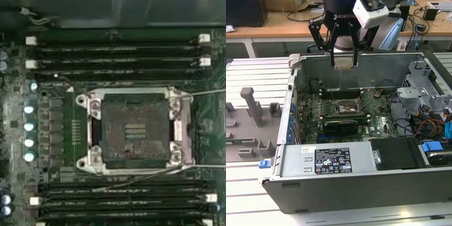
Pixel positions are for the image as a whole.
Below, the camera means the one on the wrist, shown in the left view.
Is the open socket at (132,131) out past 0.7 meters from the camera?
no
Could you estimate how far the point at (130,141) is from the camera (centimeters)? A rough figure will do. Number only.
36
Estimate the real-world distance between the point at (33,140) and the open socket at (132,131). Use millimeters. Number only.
87
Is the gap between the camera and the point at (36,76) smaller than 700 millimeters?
yes
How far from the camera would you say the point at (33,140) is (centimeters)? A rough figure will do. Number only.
36
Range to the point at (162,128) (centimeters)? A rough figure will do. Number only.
36
